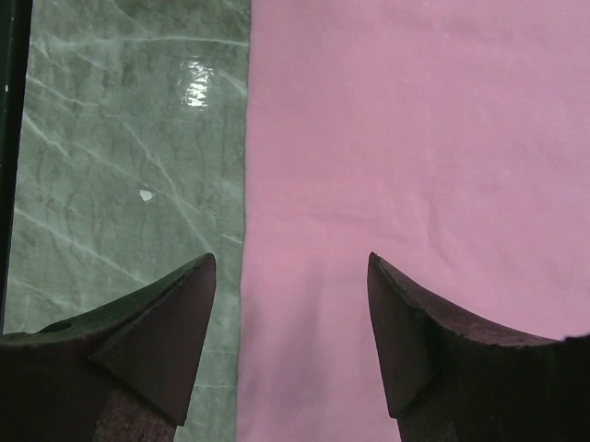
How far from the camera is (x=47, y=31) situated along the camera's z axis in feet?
0.648

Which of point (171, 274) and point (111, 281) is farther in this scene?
point (111, 281)

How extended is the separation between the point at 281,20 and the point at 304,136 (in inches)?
2.61

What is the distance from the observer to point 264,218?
21.6 centimetres

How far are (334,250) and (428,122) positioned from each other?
95 millimetres

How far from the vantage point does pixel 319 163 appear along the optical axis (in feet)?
0.706

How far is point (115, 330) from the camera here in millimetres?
75

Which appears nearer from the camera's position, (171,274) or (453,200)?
(171,274)

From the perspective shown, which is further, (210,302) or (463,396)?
(210,302)

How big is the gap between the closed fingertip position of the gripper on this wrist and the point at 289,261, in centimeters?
7.1

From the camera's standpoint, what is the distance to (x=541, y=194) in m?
0.226

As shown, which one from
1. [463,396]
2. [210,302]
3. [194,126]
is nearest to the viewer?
[463,396]

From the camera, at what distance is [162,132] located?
20.7 centimetres

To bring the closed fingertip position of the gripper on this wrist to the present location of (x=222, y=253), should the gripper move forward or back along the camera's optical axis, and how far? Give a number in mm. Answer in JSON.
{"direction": "forward", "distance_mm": 68}

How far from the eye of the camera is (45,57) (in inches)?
7.83

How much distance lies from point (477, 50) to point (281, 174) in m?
0.138

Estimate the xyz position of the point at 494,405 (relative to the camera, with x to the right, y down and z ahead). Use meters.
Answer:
(0.030, 0.029, 0.056)

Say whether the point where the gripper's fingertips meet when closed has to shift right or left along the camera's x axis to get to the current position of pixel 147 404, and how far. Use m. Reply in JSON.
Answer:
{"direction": "left", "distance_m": 0.032}

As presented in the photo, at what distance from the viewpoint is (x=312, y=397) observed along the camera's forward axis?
23.1 centimetres

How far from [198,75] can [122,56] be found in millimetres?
43

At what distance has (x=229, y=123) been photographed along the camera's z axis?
209 millimetres

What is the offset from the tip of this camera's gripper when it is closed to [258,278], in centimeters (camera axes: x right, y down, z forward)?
(-2.1, 1.7, 7.1)

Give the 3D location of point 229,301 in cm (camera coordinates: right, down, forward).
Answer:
(-4.5, 5.0, 22.0)

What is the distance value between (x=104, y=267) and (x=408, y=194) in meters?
0.187

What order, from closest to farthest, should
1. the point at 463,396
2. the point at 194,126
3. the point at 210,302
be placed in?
the point at 463,396 < the point at 210,302 < the point at 194,126

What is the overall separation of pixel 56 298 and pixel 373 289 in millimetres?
191

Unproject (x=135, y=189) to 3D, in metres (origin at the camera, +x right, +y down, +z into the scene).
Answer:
(-0.097, -0.017, 0.210)
